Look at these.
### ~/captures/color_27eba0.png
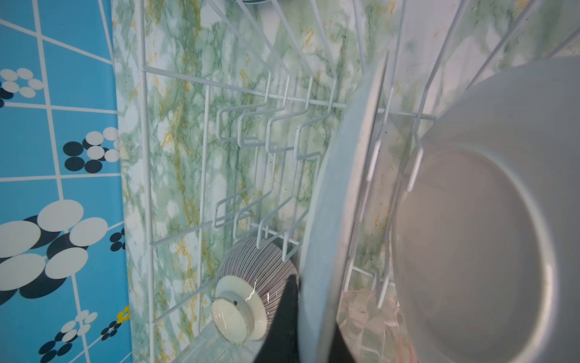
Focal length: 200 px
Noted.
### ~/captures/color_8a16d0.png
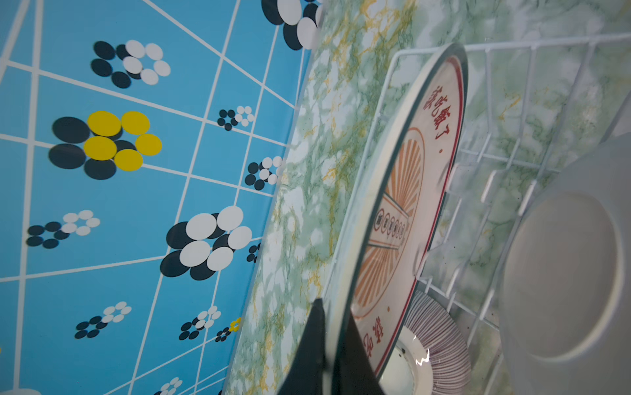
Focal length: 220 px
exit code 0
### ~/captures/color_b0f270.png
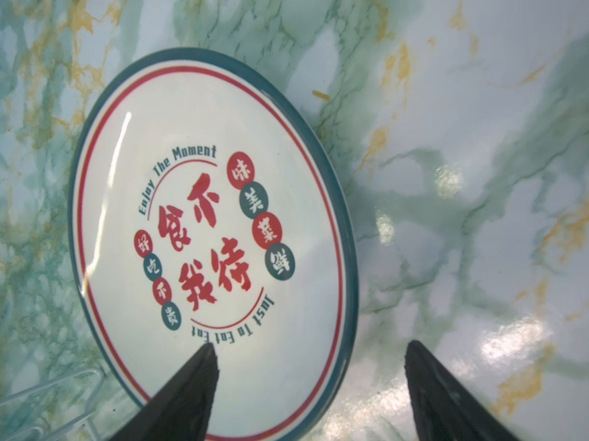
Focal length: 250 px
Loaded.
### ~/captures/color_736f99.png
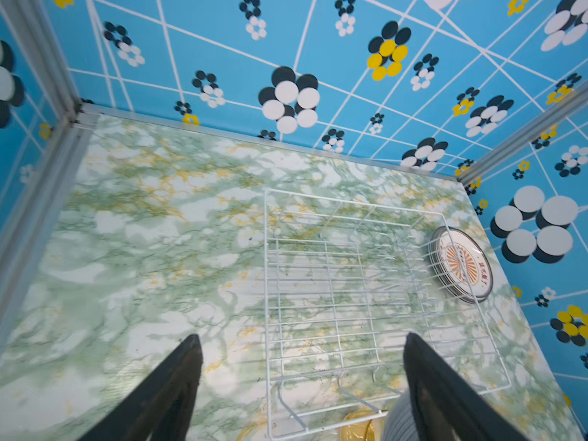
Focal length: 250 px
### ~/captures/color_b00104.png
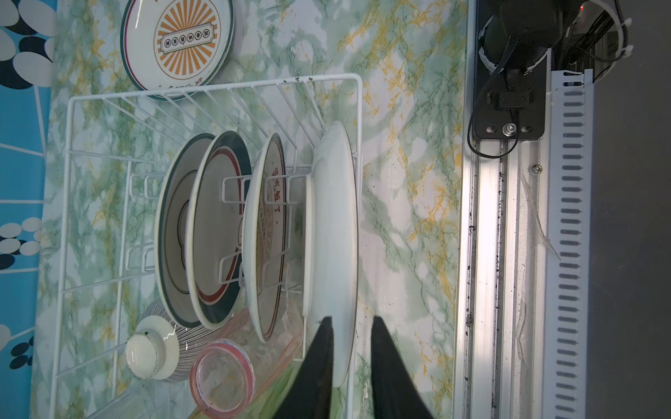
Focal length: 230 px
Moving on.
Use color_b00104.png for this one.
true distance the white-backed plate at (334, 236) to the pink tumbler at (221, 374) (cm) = 18.3
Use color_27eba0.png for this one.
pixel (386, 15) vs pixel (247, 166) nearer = pixel (386, 15)
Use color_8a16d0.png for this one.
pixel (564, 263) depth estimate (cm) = 13.3
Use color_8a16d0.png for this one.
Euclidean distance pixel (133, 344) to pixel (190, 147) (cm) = 37.5
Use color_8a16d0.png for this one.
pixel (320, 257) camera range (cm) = 39.6
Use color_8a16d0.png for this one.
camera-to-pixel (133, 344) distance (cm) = 42.8
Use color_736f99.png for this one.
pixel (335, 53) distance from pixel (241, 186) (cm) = 33.8
